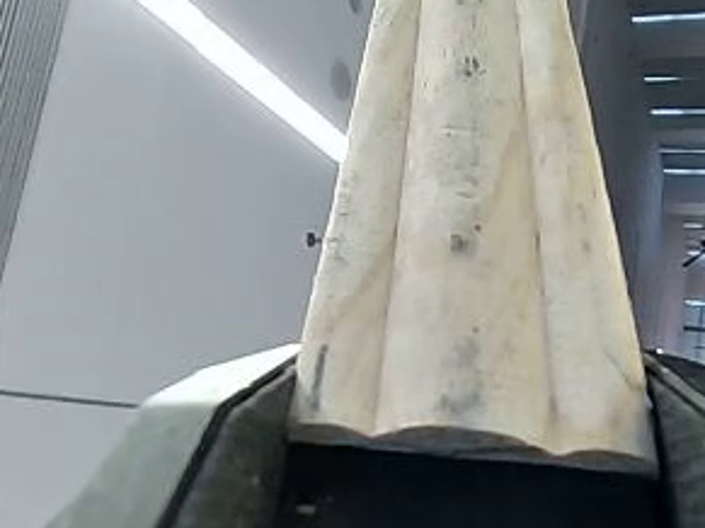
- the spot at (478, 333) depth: 92 mm.
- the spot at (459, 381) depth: 88 mm.
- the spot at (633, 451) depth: 79 mm.
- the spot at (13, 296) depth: 2060 mm.
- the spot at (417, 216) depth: 106 mm.
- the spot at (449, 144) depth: 115 mm.
